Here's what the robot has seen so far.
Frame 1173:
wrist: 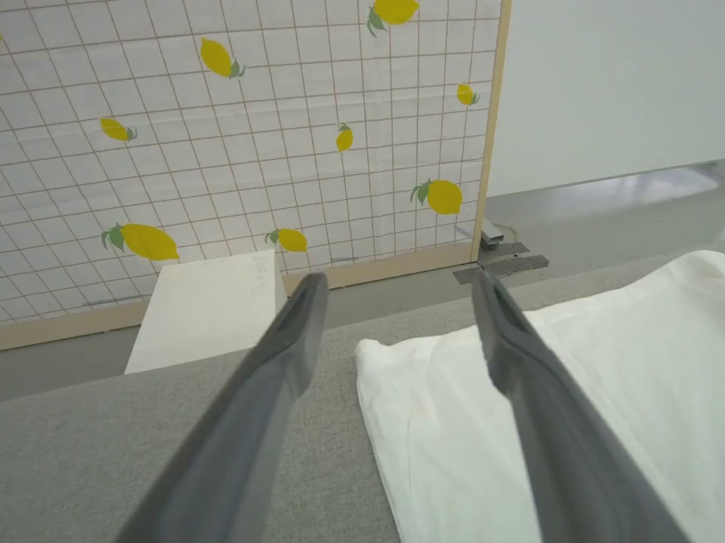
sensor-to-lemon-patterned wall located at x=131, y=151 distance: 62 centimeters.
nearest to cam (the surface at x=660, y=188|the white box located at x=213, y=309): The white box located at x=213, y=309.
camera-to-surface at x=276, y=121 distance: 64 centimeters.
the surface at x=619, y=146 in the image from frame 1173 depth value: 100 centimeters.
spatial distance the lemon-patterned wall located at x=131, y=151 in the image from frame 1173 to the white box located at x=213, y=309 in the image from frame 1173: 30 centimeters.
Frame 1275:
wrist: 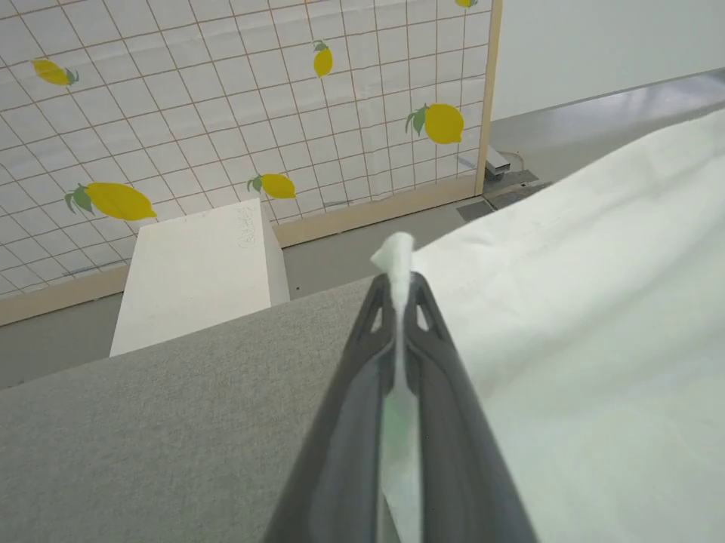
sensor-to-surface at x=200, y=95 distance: 56 centimeters.
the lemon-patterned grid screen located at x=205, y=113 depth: 58 centimeters.
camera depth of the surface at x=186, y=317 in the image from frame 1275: 55 centimeters.
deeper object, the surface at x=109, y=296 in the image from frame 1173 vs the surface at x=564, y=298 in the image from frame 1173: The surface at x=109, y=296 in the image from frame 1173.
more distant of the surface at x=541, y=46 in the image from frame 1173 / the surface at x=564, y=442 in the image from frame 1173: The surface at x=541, y=46 in the image from frame 1173.
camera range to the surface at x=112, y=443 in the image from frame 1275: 21 centimeters.
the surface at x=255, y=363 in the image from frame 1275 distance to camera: 23 centimeters.
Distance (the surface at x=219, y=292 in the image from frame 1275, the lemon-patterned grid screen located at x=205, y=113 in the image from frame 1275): 28 centimeters.
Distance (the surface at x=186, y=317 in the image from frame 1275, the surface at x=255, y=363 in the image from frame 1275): 36 centimeters.
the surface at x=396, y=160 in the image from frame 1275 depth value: 73 centimeters.
